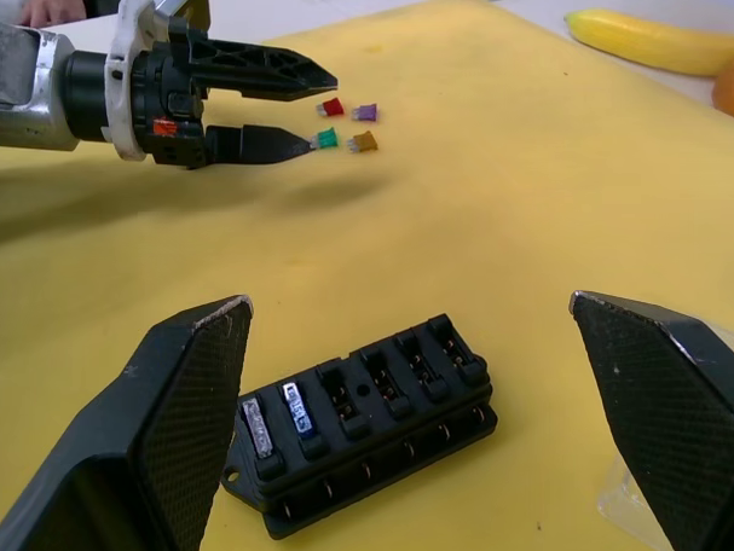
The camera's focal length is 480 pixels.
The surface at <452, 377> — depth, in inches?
Its depth is about 7.0 in.

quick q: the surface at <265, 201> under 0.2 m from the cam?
No

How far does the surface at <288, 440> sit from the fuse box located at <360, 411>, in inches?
I'd say 1.0 in.

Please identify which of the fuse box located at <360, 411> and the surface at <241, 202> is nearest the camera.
That's the fuse box located at <360, 411>.

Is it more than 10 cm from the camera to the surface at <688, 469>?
No

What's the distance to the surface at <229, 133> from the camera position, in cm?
About 31.6 cm from the camera.

